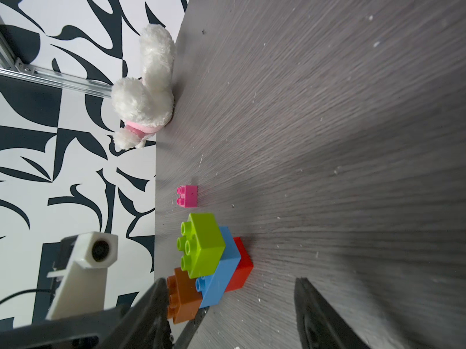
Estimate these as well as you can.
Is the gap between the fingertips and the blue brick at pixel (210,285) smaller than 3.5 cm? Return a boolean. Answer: false
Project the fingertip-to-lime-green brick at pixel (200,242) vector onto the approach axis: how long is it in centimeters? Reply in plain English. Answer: Still 3.4 cm.
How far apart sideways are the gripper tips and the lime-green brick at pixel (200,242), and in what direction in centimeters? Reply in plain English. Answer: 2.6 cm left to line up with the lime-green brick at pixel (200,242).
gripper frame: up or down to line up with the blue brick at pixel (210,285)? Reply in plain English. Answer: For pointing at the blue brick at pixel (210,285), the required vertical shift in the end effector's frame is down.
